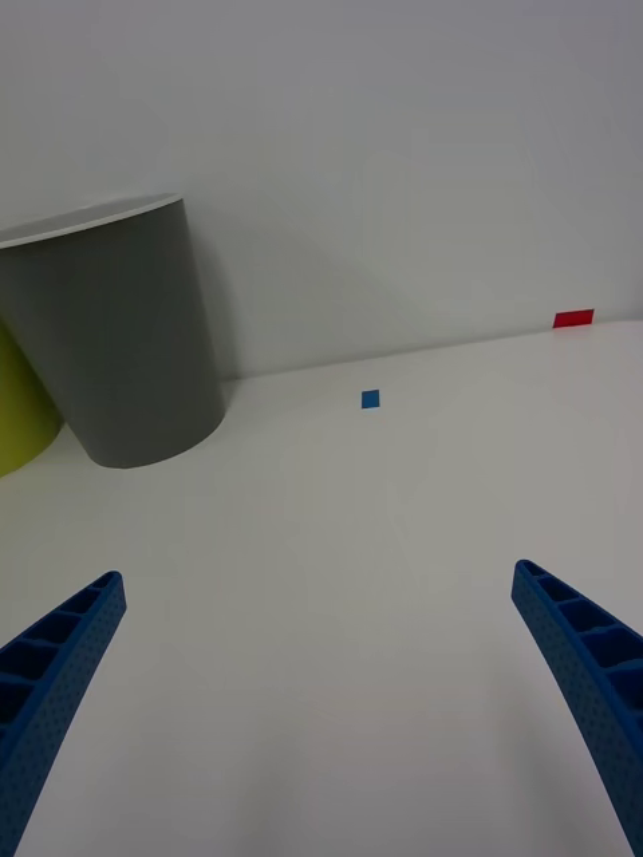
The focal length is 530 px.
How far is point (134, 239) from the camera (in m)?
0.421
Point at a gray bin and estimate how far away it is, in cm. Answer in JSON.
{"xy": [121, 335], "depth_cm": 45.1}
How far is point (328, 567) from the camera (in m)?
0.364
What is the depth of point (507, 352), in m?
0.595
